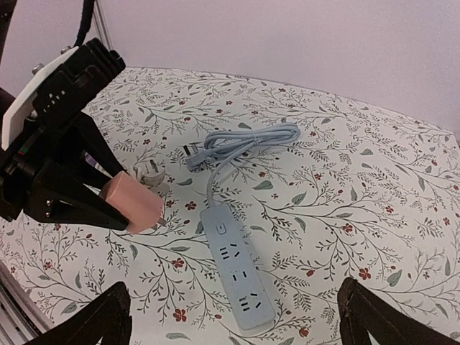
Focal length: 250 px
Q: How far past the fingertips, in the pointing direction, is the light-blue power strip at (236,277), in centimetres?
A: 13.3 cm
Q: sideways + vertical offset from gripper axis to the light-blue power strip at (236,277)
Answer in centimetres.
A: right: 0.6 cm, then down: 14.1 cm
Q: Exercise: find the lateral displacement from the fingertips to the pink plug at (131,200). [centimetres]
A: left: 7.2 cm
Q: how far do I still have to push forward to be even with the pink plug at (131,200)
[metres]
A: 0.079 m
